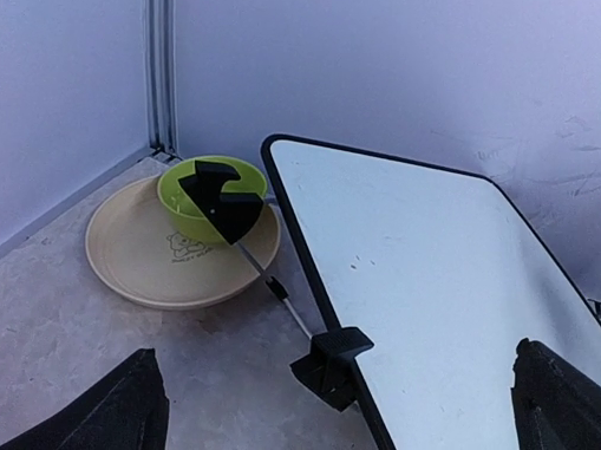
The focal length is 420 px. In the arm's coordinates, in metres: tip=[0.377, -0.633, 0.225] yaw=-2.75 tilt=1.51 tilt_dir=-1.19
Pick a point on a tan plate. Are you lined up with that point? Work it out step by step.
Tan plate: at (147, 261)
Spot straight below the gripper: below the picture
Offset right in the picture ≈ -0.159 m
Offset up in the picture ≈ 0.226 m
Picture right, in the arm's axes = (cos(yaw), sin(yaw)) = (cos(-2.75), sin(-2.75)) = (-0.924, -0.382)
Picture up, in the arm's axes = (-sin(yaw), cos(yaw)) = (0.382, -0.924)
Move = offset right · picture right + offset up · picture up = -0.159 · (-0.924, -0.382) + 0.226 · (0.382, -0.924) = (0.233, -0.148) m
Target = tip + move = (0.377, -0.633) + (0.233, -0.148) = (0.610, -0.781) m
Length of the move = √(0.233² + (-0.148)²) = 0.276 m
Lined up (within 0.02 m)? 0.276 ≥ 0.02, so no
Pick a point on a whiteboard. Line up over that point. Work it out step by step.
Whiteboard: at (424, 258)
Spot straight below the gripper: below the picture
Offset right in the picture ≈ 0.075 m
Offset up in the picture ≈ 0.152 m
Picture right, in the arm's axes = (cos(yaw), sin(yaw)) = (cos(-2.75), sin(-2.75)) = (-0.924, -0.382)
Picture up, in the arm's axes = (-sin(yaw), cos(yaw)) = (0.382, -0.924)
Move = offset right · picture right + offset up · picture up = 0.075 · (-0.924, -0.382) + 0.152 · (0.382, -0.924) = (-0.011, -0.169) m
Target = tip + move = (0.377, -0.633) + (-0.011, -0.169) = (0.366, -0.802) m
Length of the move = √((-0.011)² + (-0.169)²) = 0.169 m
Lined up before moving (within 0.02 m)? 0.169 ≥ 0.02, so no
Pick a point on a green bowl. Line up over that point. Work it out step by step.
Green bowl: at (188, 219)
Spot straight below the gripper: below the picture
Offset right in the picture ≈ -0.115 m
Offset up in the picture ≈ 0.240 m
Picture right, in the arm's axes = (cos(yaw), sin(yaw)) = (cos(-2.75), sin(-2.75)) = (-0.924, -0.382)
Picture up, in the arm's axes = (-sin(yaw), cos(yaw)) = (0.382, -0.924)
Move = offset right · picture right + offset up · picture up = -0.115 · (-0.924, -0.382) + 0.240 · (0.382, -0.924) = (0.198, -0.178) m
Target = tip + move = (0.377, -0.633) + (0.198, -0.178) = (0.575, -0.811) m
Length of the move = √(0.198² + (-0.178)²) = 0.266 m
Lined up before moving (within 0.02 m)? 0.266 ≥ 0.02, so no
